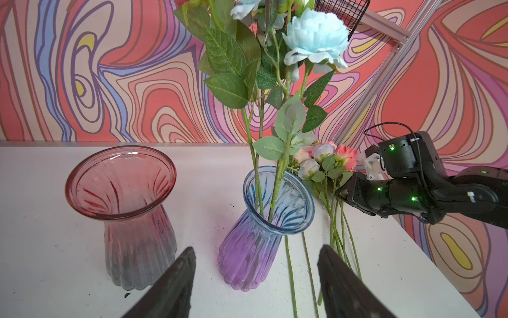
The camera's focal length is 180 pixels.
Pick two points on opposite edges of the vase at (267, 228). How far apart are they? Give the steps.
Actual size ≈ 22.0 cm
Edge pixels: (244, 291), (288, 172)
Size in pixels = √((288 - 244)² + (291 - 172)²) = 127 px
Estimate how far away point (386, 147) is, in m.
0.318
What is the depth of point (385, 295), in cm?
41.6
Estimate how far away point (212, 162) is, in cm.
55.6
